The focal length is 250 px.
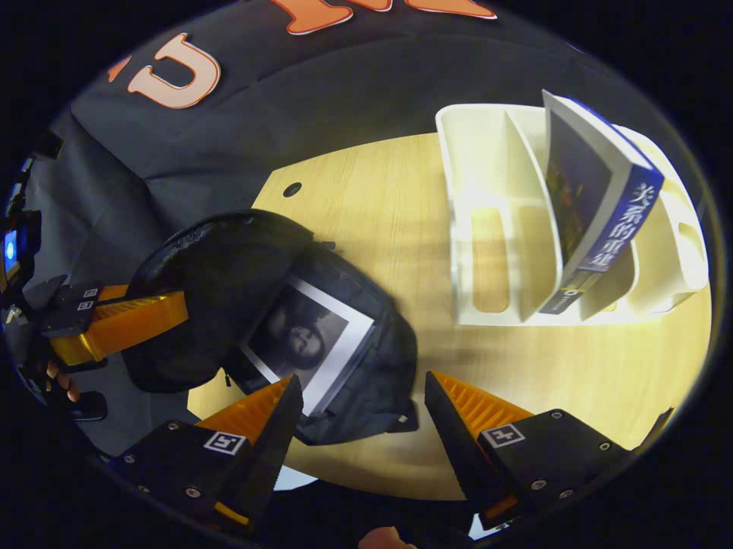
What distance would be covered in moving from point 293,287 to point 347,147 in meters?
0.450

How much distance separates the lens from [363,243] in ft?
1.309

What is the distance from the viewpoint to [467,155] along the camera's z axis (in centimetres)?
26.9

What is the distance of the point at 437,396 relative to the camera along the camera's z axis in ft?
0.390

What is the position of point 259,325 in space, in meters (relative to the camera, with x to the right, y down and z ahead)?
(-0.163, 0.089, 0.341)

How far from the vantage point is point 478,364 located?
0.244 meters

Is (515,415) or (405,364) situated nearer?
(515,415)

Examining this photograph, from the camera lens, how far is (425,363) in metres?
0.272

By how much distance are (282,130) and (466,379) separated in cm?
67.2

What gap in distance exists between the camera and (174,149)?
47.7 centimetres

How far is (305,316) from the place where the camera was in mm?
316

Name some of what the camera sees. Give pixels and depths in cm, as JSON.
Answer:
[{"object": "white bookshelf", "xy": [498, 229], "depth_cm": 30.9}, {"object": "book", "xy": [311, 342], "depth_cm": 29.6}]

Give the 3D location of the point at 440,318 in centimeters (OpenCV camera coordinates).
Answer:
(9.3, 6.2, 29.2)

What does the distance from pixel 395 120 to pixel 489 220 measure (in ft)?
1.134

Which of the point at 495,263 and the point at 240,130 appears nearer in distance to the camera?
the point at 495,263

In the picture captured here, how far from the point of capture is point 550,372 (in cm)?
19.8

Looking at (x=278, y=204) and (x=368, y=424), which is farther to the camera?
(x=278, y=204)

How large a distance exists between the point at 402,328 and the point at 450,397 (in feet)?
0.597
